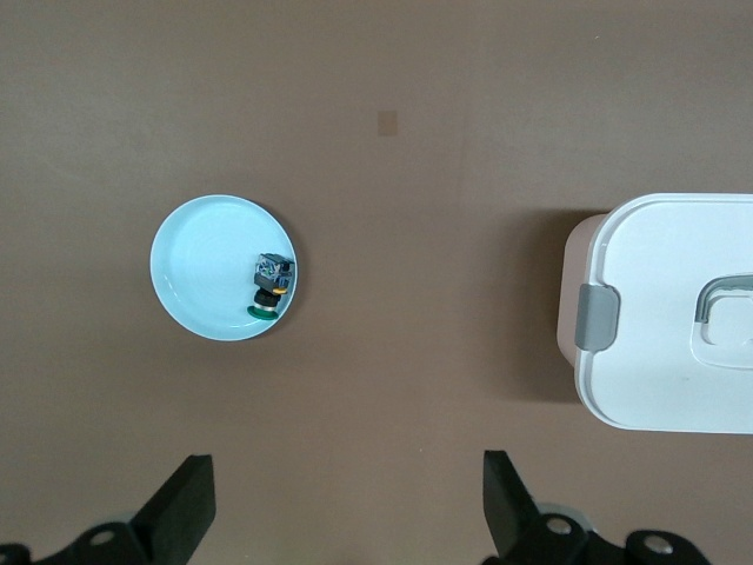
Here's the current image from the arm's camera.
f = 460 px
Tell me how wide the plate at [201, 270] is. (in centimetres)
18.8
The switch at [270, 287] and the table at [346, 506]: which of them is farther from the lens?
table
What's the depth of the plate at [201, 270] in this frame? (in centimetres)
58.7
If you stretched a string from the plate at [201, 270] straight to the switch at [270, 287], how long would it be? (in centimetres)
10.5
